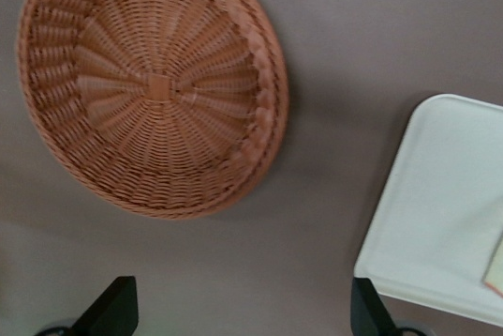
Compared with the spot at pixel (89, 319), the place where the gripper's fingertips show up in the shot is higher.
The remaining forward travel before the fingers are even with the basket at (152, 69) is 0.268m.
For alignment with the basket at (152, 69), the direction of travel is left.
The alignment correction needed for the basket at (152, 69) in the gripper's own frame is 0.124m to the left and 0.116m up.
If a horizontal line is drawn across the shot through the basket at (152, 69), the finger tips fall below it.
